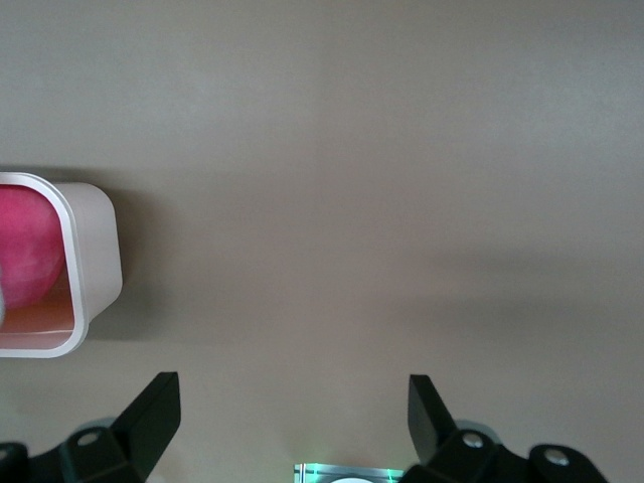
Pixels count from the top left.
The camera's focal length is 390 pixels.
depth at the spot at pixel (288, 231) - 23.3 inches
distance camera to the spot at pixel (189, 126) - 22.2 inches
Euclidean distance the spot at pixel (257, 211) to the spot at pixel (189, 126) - 6.2 inches
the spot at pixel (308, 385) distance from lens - 25.6 inches
